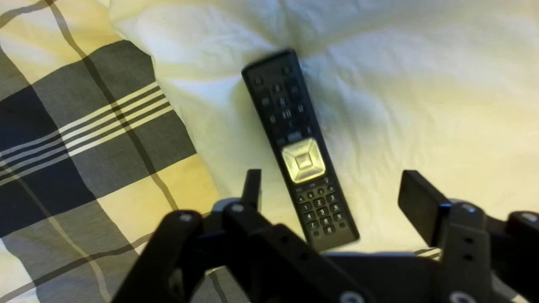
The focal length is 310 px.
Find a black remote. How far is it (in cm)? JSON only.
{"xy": [274, 80], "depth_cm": 27.0}
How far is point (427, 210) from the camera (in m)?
0.135
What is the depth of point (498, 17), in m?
0.245
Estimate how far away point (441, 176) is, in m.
0.290
